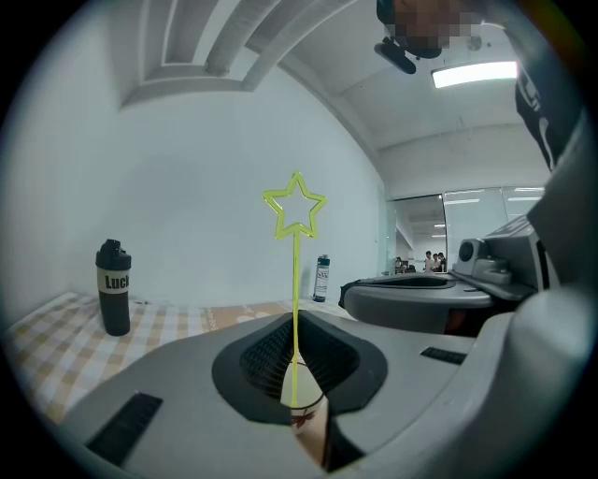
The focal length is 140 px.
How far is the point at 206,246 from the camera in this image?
0.47m

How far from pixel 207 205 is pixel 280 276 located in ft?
1.53

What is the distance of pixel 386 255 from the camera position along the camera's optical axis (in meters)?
1.95

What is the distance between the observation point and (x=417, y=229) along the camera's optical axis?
3.52 metres

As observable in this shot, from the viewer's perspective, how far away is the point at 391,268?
2072 mm

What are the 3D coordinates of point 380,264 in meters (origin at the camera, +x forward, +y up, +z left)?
(1.836, -0.358, -1.162)

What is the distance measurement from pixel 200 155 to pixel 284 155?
0.44 metres

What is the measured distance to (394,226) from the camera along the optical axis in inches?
89.50

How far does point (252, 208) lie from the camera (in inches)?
23.71

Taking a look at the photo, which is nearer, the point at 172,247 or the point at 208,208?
the point at 172,247

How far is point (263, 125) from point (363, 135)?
2.29 metres

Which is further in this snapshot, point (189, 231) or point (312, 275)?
point (312, 275)

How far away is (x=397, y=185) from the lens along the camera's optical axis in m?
2.31

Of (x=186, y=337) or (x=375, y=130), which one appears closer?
(x=186, y=337)

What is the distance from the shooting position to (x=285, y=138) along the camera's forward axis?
72.7cm

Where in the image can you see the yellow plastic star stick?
[296, 282]

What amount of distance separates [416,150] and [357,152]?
1.84m

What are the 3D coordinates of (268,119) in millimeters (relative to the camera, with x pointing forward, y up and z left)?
(646, 679, 174)
